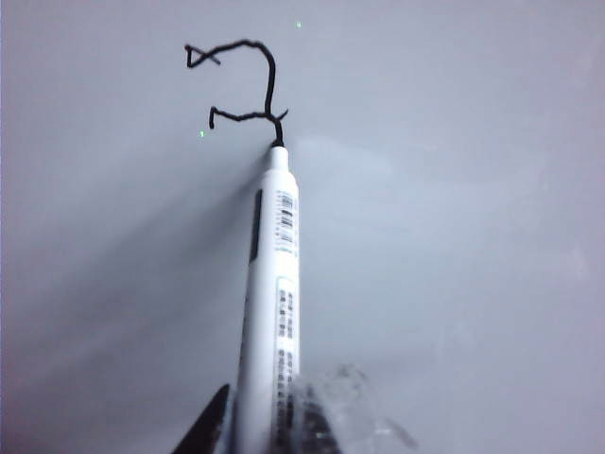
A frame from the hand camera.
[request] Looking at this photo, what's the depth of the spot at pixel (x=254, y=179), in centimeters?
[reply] Around 17.4 cm
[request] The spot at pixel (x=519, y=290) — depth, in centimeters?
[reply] Around 16.5 cm
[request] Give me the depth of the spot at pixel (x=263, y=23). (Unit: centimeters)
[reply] Around 14.9 cm
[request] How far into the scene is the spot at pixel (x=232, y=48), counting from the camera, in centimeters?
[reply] Around 15.5 cm
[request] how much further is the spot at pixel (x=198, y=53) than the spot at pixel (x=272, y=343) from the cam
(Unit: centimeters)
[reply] Around 5.0 cm
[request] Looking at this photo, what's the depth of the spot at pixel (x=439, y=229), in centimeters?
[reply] Around 16.3 cm
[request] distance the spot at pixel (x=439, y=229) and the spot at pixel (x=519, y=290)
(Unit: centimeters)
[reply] Around 3.9 cm
